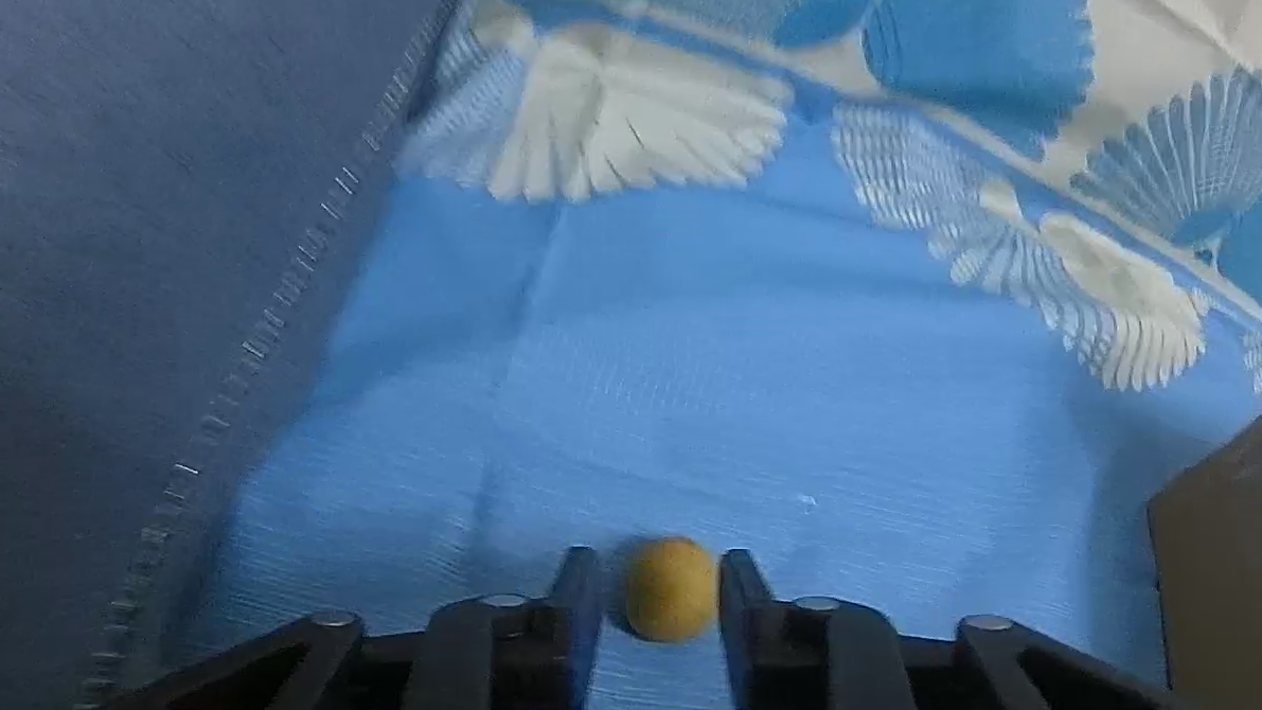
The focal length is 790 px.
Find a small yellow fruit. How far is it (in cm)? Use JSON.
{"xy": [670, 586], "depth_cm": 19.9}
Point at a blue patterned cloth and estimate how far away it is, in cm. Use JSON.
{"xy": [686, 348], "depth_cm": 26.9}
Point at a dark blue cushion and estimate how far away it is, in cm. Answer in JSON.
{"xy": [103, 146], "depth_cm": 9.8}
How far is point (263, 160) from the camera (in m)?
0.158
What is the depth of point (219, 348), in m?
0.160
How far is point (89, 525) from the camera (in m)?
0.112
